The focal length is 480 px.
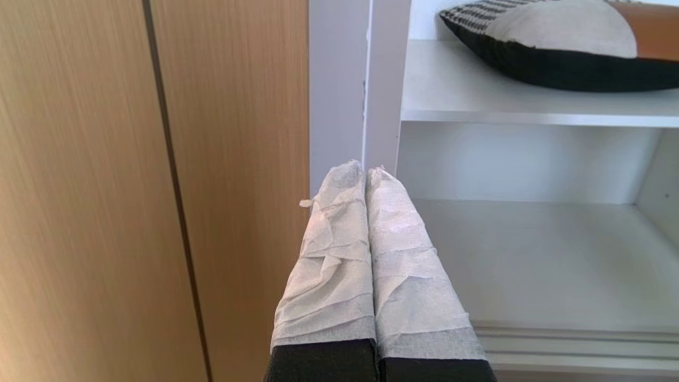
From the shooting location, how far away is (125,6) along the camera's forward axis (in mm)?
557

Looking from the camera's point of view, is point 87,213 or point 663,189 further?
point 663,189

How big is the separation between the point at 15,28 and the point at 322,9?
38.9 cm

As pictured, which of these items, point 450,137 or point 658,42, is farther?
point 450,137

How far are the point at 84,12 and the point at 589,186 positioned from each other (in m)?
1.266

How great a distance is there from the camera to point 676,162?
3.883ft

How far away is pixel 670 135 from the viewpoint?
3.968 ft

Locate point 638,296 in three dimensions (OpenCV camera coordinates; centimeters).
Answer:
(64.5, 22.8, 105.2)

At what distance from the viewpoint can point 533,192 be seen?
4.348 ft

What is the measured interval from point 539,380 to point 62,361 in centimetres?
89.9

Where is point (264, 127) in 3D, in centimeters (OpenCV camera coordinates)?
(-9.7, -8.2, 61.9)

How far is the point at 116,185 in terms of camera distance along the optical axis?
66.2cm

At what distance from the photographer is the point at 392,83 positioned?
2.282ft

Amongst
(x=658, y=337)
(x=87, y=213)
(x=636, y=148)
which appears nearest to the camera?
(x=87, y=213)

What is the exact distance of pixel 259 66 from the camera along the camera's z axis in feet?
1.917

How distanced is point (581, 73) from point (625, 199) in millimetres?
709

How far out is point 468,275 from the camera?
3.518ft

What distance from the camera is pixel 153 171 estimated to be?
0.651m

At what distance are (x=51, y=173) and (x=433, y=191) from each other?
925mm

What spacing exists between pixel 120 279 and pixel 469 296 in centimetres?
68.9

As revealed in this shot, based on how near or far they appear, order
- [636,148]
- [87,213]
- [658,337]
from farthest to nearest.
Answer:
1. [636,148]
2. [658,337]
3. [87,213]

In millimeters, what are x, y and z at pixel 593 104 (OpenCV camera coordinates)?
(419, -143, 809)

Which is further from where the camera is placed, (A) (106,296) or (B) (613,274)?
(B) (613,274)
